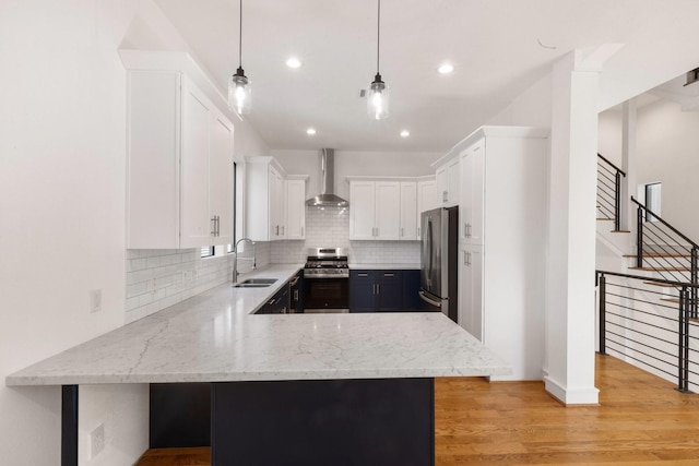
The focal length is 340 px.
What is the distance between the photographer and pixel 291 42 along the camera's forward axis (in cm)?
257

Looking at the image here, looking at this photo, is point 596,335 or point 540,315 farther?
point 596,335

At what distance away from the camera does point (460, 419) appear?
8.50 ft

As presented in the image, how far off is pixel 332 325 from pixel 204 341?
665 mm

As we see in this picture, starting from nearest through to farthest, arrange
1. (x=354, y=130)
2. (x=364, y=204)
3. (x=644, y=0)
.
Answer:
1. (x=644, y=0)
2. (x=354, y=130)
3. (x=364, y=204)

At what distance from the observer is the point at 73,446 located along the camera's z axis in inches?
53.7

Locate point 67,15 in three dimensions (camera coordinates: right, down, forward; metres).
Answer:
(-1.25, -0.96, 1.50)

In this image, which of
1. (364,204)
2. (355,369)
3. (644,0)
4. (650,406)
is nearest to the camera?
(355,369)

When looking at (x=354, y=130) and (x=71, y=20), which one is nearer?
(x=71, y=20)

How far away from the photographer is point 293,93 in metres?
3.51

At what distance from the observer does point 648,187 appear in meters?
6.37

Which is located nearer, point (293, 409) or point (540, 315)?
point (293, 409)

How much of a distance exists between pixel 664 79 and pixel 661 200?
3962 millimetres

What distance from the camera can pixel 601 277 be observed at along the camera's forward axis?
410cm

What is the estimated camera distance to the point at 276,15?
227cm

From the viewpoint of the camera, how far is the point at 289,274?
4336mm

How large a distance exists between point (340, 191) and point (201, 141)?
3.82 metres

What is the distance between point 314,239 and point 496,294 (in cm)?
338

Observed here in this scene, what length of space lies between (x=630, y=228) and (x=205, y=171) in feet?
19.7

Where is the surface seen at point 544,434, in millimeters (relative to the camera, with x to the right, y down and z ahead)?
(1379, 1429, 2393)

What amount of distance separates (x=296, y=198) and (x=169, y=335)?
4.00 metres

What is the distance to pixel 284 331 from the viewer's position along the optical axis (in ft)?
5.94

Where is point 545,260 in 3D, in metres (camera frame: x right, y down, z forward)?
(1.86, 0.26, 3.21)
